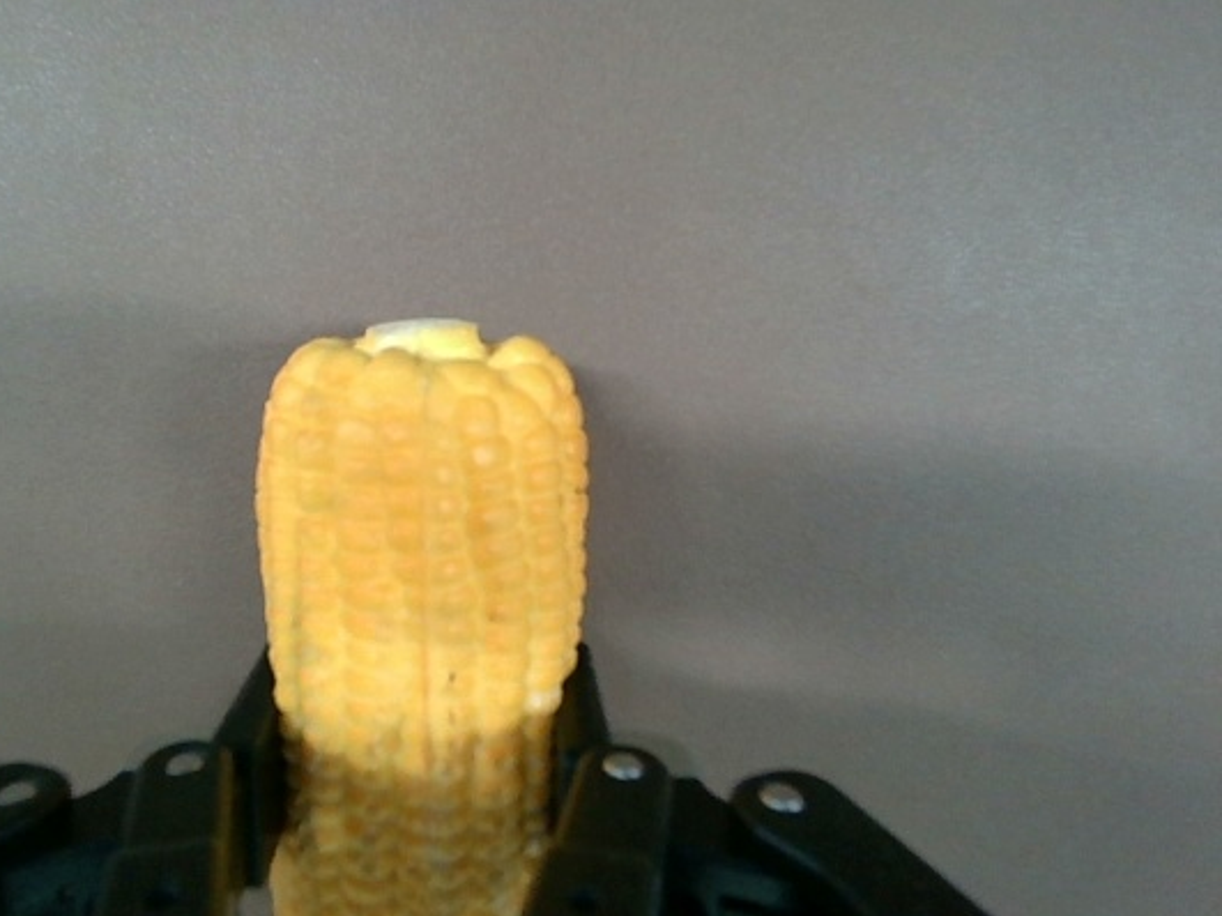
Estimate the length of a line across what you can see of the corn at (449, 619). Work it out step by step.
True size ~ 4.7 cm
Opposite edges: (268, 619), (581, 619)
Size in pixels = 581 - 268 = 313 px
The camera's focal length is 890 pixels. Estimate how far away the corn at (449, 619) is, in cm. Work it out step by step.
Distance = focal length * true size / size in pixels = 890 * 4.7 / 313 = 13.4 cm
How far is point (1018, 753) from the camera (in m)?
0.17
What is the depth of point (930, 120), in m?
0.15
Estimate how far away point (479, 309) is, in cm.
15.9
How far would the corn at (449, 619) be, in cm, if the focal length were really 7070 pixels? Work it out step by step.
Distance = focal length * true size / size in pixels = 7070 * 4.7 / 313 = 106.2 cm
